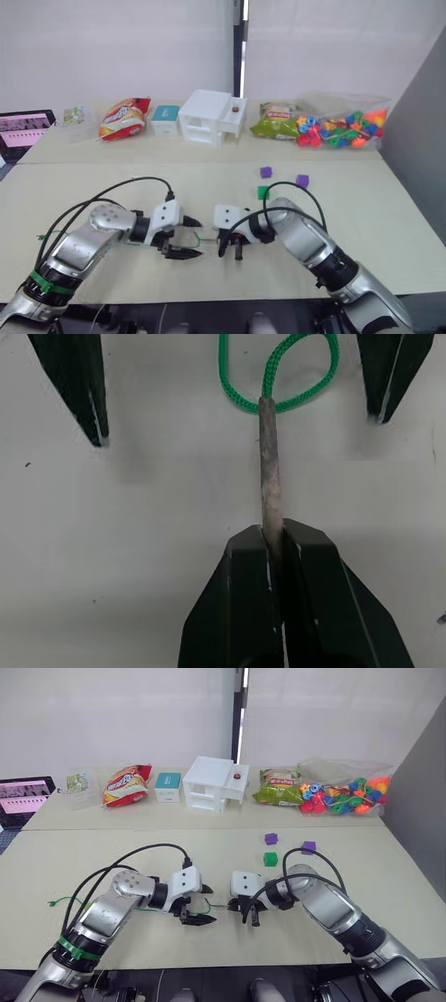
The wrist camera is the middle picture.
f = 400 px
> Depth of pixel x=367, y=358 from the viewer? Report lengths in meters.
roughly 0.095 meters
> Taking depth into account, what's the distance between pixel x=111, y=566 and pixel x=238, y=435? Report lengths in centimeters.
roughly 5.0 centimeters
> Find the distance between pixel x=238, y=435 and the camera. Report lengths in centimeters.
roughly 11.2 centimeters
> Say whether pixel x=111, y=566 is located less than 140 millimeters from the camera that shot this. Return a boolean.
true
